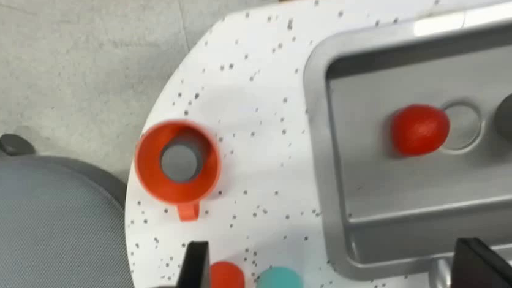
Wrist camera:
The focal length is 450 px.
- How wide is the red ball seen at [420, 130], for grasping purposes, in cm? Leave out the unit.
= 4.4
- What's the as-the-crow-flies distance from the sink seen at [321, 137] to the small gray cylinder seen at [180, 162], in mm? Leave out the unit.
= 101
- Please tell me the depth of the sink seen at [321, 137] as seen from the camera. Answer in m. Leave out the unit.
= 0.313
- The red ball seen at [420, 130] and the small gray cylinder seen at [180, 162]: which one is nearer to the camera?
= small gray cylinder
